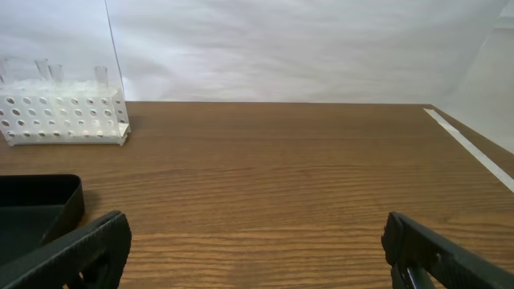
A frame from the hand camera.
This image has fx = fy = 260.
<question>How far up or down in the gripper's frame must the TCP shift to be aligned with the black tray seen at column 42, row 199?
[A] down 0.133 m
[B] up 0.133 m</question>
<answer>A</answer>
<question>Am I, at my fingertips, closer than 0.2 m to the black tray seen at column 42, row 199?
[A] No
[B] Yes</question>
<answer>A</answer>
